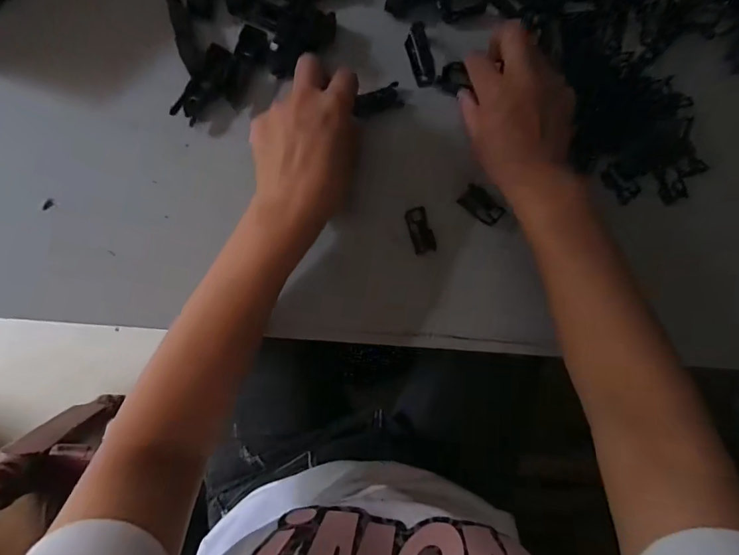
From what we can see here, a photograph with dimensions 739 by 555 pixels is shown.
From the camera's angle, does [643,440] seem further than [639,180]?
No

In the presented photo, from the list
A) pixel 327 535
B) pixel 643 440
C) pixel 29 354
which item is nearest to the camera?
pixel 327 535

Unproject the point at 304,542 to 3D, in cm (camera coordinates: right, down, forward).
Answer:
(-3.6, 14.6, 22.4)

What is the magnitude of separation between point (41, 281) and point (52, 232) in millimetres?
41

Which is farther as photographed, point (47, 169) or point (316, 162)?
point (47, 169)

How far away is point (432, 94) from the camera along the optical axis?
35.6cm

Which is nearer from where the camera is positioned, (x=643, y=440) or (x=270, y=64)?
(x=643, y=440)

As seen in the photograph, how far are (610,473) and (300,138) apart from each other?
30.8cm

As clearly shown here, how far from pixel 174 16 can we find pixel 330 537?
38.8 cm

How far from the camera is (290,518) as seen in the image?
0.250 m

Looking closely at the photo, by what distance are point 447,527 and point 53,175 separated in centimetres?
38.6

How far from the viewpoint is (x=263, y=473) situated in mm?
439

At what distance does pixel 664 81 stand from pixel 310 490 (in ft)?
1.620

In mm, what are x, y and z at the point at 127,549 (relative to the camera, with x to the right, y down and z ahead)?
(-119, 134, 199)

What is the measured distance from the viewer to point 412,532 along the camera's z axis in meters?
0.254

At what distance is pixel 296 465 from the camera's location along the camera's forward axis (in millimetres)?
415

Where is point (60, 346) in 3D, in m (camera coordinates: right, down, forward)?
(-0.700, 0.157, 0.915)

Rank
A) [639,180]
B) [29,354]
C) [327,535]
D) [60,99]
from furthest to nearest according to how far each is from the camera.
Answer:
1. [29,354]
2. [639,180]
3. [60,99]
4. [327,535]

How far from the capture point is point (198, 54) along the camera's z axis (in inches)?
12.70

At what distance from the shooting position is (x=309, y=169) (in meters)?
0.278

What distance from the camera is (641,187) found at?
376mm

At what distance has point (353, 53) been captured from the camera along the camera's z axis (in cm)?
34.4

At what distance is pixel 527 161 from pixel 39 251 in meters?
0.397
